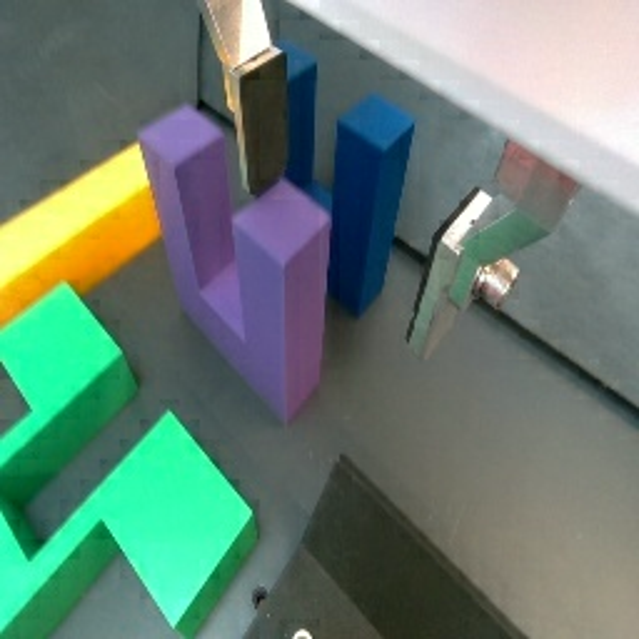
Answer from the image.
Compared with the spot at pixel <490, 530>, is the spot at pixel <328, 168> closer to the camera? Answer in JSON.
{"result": false}
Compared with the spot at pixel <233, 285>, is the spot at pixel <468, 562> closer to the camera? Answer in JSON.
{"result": true}
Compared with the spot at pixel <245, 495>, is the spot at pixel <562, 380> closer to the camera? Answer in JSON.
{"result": false}
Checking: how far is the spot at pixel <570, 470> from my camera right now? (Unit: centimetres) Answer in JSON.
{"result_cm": 22.3}
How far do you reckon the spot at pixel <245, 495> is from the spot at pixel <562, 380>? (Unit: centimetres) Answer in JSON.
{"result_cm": 20.8}
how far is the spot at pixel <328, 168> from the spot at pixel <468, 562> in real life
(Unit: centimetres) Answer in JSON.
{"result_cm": 25.9}
